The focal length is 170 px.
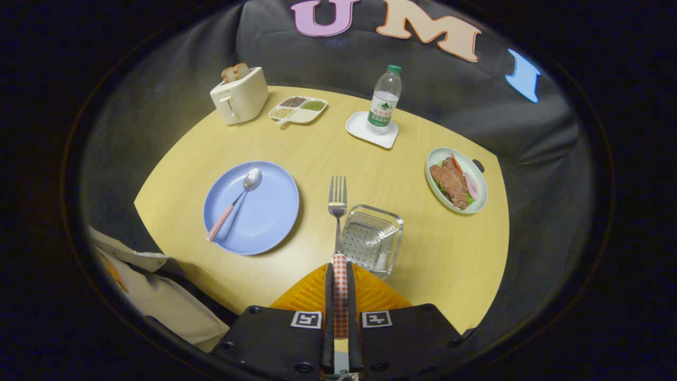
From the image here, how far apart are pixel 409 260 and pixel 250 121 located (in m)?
0.603

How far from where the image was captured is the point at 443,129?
487 millimetres

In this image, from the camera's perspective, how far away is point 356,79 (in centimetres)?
51.3

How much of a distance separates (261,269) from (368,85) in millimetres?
733

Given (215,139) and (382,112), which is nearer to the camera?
(382,112)

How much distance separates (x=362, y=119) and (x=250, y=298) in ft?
1.901

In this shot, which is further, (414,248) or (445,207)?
(445,207)

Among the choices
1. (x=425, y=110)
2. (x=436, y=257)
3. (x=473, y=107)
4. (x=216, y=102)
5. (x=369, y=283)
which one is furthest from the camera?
(x=425, y=110)

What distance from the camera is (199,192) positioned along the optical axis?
0.332 meters

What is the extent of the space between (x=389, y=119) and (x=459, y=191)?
0.866 feet

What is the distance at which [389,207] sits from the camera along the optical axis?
340 millimetres

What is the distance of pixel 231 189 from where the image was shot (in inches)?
12.80

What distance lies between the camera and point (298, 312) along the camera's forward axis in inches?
2.58

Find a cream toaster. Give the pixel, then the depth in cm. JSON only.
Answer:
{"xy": [241, 95], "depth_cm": 33.8}

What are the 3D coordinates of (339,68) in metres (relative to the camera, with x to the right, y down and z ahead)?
(-0.012, -0.567, 0.484)

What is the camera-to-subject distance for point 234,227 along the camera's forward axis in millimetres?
294

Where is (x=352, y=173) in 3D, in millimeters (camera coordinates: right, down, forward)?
(22, -60, 372)

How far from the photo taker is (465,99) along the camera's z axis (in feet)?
1.261

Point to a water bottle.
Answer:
(384, 101)
